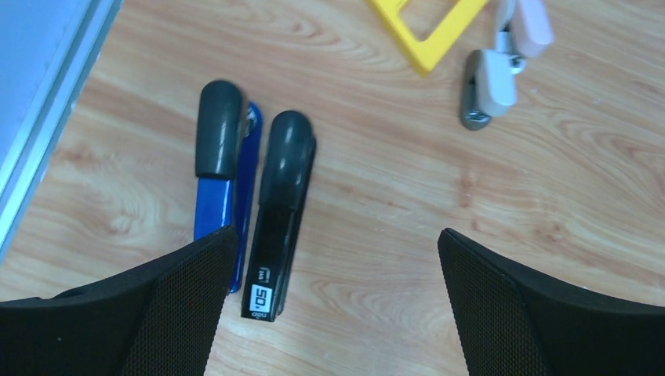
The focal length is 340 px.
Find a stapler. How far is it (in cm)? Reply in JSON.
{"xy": [292, 141], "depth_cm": 21.2}
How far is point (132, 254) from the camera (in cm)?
25.7
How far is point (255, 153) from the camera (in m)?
0.27
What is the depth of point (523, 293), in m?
0.08
